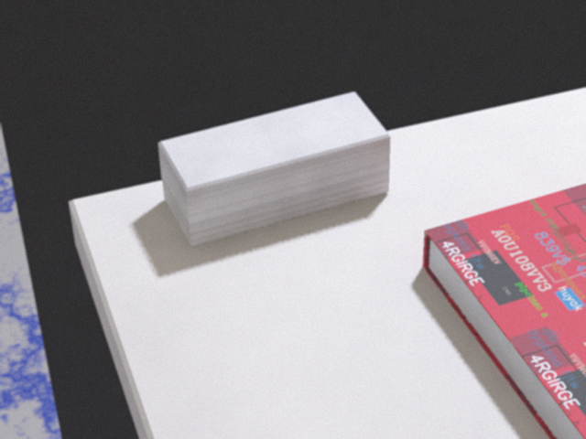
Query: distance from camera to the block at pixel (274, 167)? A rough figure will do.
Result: About 593 mm.
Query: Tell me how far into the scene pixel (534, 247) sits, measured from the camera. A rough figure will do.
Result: About 566 mm.
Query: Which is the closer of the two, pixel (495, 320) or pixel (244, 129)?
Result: Pixel (495, 320).
